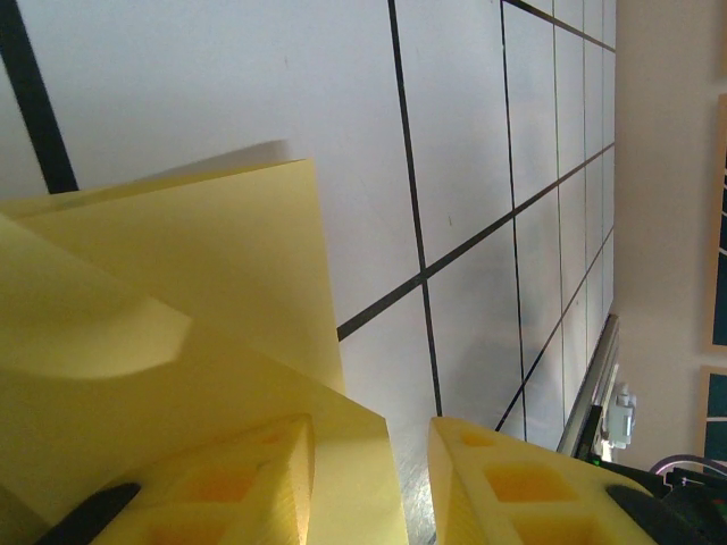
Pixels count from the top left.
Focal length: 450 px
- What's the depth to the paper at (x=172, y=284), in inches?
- 2.9 inches.
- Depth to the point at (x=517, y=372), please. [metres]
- 0.248 metres.
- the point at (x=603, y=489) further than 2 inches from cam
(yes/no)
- Yes.
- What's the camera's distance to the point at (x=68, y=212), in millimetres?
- 63 millimetres.
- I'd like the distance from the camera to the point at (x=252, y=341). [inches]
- 3.5 inches.
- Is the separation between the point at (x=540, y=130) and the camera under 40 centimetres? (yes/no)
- Yes.
